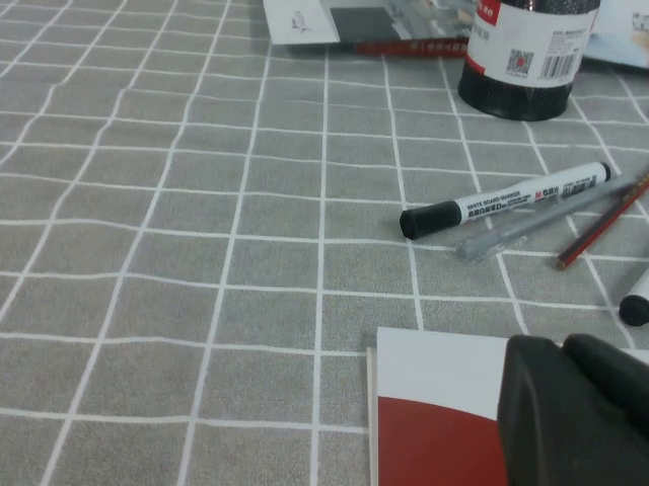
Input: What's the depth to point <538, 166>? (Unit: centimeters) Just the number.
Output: 40.3
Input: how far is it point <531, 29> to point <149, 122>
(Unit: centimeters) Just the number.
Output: 26.2
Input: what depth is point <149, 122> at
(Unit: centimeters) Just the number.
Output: 41.9
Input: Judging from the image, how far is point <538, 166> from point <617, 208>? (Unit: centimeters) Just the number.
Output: 6.0
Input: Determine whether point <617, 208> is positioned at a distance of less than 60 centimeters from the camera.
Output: Yep.
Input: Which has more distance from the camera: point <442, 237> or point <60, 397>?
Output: point <442, 237>
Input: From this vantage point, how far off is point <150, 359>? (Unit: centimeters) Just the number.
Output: 26.7
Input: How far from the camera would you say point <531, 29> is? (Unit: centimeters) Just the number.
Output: 40.8
